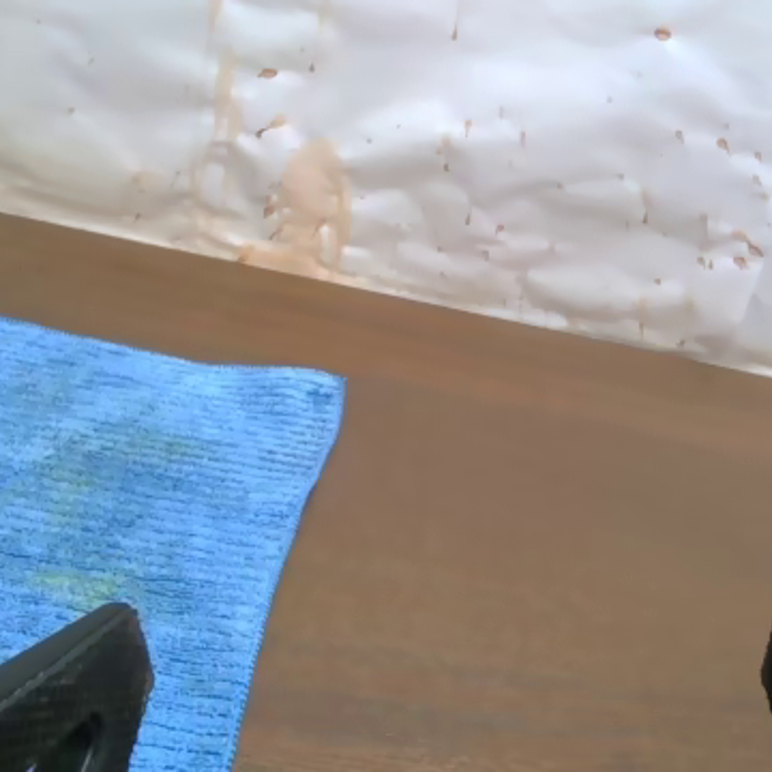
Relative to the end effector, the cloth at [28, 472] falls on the left.
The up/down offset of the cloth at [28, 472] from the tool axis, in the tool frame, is 11.2 cm down.
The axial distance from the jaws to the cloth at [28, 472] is 19.7 cm.
